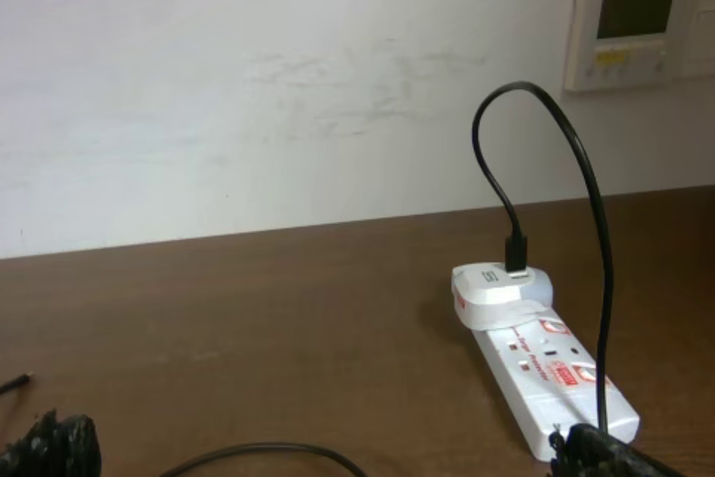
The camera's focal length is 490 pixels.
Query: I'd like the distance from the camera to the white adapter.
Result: 32.7 centimetres
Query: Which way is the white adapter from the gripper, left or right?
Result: Right
